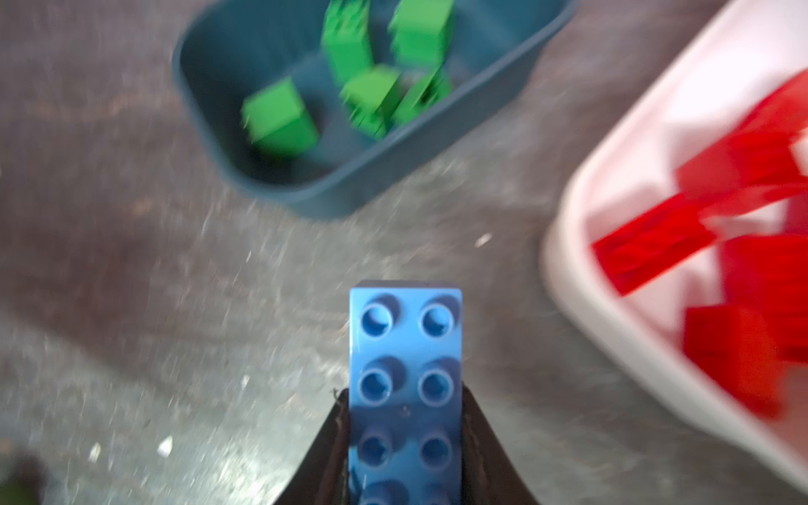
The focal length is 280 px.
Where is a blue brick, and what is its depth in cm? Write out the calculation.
Pixel: (405, 400)
Edges: (349, 392), (461, 393)
Span in pixels = √((461 - 349)² + (393 - 392)²) = 112 px
Physical span ≈ 3.1 cm
Depth = focal length · physical span / span in pixels = 280 · 3.1 / 112 = 7.8 cm
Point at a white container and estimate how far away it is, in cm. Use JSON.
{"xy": [683, 130], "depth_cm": 20.2}
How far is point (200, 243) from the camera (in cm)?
21.7
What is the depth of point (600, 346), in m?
0.173
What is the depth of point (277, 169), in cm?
22.4
